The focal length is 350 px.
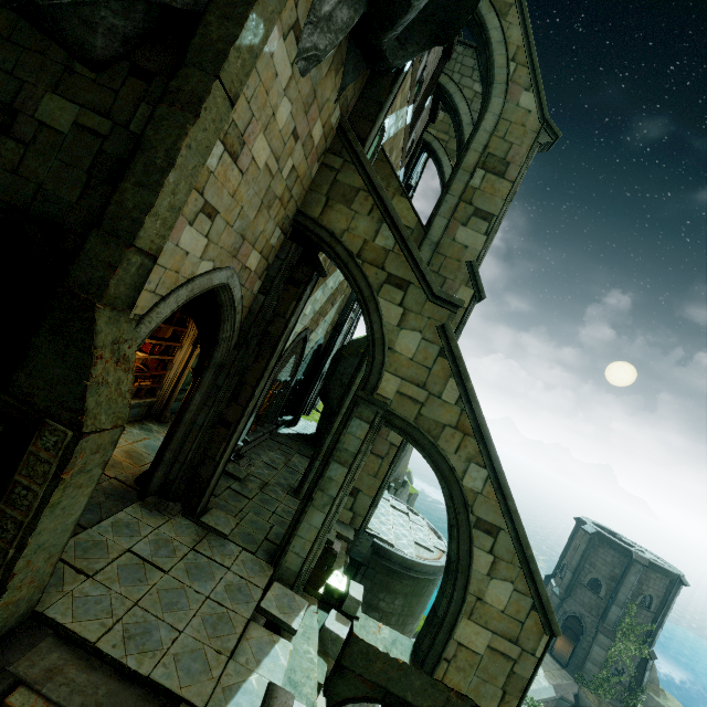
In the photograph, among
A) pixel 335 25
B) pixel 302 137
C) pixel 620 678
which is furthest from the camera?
pixel 620 678

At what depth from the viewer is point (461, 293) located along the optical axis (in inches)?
489

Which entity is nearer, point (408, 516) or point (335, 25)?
point (335, 25)

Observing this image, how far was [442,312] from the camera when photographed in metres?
8.25

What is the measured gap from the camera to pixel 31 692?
167 inches

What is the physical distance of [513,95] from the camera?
1264cm

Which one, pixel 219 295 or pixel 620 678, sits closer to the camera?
pixel 219 295

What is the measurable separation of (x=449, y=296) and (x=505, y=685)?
8690mm

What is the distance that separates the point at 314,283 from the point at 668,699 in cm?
4249

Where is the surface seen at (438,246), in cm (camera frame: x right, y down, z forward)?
(298, -376, 1248)

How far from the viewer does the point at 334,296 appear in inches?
681

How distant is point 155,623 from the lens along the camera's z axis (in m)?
5.67

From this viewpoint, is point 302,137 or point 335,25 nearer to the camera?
point 335,25

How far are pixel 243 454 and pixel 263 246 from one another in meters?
8.51

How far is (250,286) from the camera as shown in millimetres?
8094

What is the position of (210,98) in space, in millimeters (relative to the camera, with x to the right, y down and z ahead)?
(-1864, -3317, 4605)

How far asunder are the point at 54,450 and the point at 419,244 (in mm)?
11385

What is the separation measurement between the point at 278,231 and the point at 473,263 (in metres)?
7.22

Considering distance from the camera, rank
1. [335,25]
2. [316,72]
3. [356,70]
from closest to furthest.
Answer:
1. [335,25]
2. [316,72]
3. [356,70]

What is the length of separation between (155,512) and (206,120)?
8083 mm

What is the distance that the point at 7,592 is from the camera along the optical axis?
436 centimetres

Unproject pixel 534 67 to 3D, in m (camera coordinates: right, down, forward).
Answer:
(6.42, -10.15, 12.56)

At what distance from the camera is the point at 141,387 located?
11.8 metres
